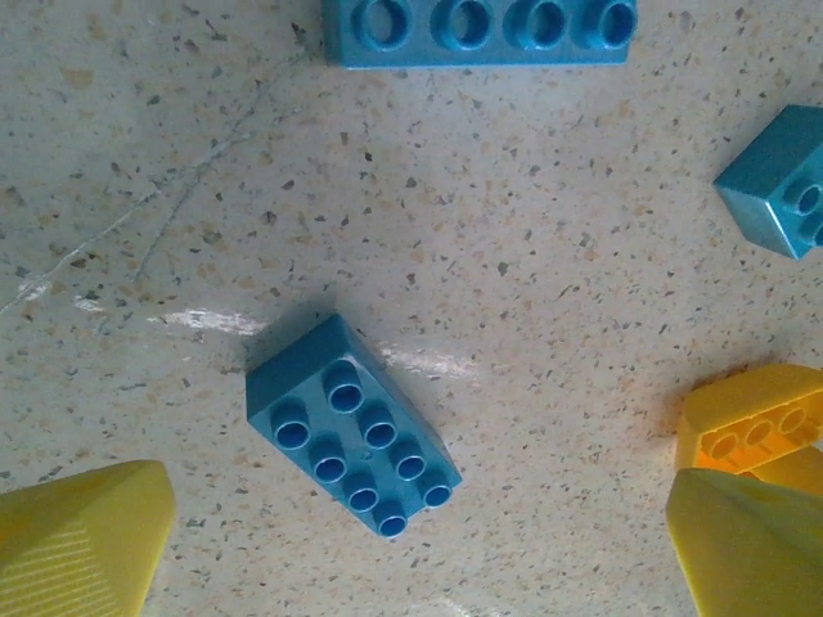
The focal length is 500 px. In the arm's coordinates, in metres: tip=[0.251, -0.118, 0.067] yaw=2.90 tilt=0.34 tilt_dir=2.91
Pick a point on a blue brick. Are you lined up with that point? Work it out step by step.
Blue brick: pixel (354, 426)
Spot straight below the gripper: (367, 377)
Error right in the image ≈ -0.004 m
Error up in the image ≈ -0.016 m
Image right, in the arm's axes = (cos(yaw), sin(yaw)) = (cos(2.90), sin(2.90)) = (-0.971, 0.239)
Image up, in the arm's axes = (-sin(yaw), cos(yaw)) = (-0.239, -0.971)
Move = error right · image right + error up · image up = -0.004 · (-0.971, 0.239) + (-0.016) · (-0.239, -0.971) = (0.008, 0.015) m
Goal = tip + move = (0.251, -0.118) + (0.008, 0.015) = (0.259, -0.103) m
Distance to move = √(0.008² + 0.015²) = 0.017 m
Lined up (within 0.02 m)? 0.017 < 0.02, so yes
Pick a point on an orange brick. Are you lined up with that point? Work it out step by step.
Orange brick: pixel (752, 426)
Spot straight below the gripper: (367, 377)
Error right in the image ≈ 0.144 m
Error up in the image ≈ -0.052 m
Image right, in the arm's axes = (cos(yaw), sin(yaw)) = (cos(2.90), sin(2.90)) = (-0.971, 0.239)
Image up, in the arm's axes = (-sin(yaw), cos(yaw)) = (-0.239, -0.971)
Move = error right · image right + error up · image up = 0.144 · (-0.971, 0.239) + (-0.052) · (-0.239, -0.971) = (-0.127, 0.085) m
Goal = tip + move = (0.251, -0.118) + (-0.127, 0.085) = (0.124, -0.033) m
Distance to move = √((-0.127)² + 0.085²) = 0.153 m
Lined up (within 0.02 m)? 0.153 ≥ 0.02, so no
